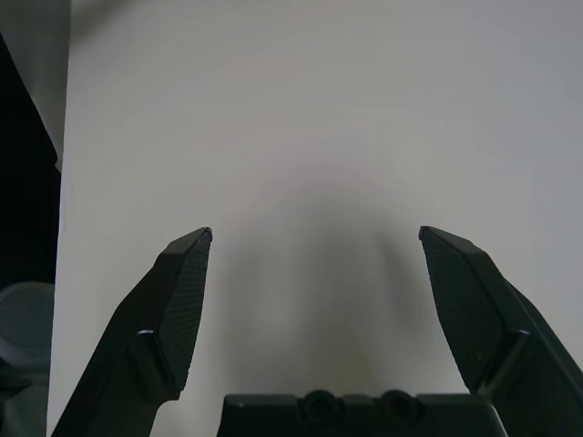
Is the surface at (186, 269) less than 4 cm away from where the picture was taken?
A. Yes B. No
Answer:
B. No
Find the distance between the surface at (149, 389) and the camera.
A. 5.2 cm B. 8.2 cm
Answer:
B. 8.2 cm
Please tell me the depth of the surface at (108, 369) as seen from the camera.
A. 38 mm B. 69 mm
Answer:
B. 69 mm
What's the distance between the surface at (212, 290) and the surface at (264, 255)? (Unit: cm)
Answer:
3.0 cm.
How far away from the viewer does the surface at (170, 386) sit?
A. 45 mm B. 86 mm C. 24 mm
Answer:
B. 86 mm
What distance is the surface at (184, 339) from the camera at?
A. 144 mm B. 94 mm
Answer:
B. 94 mm
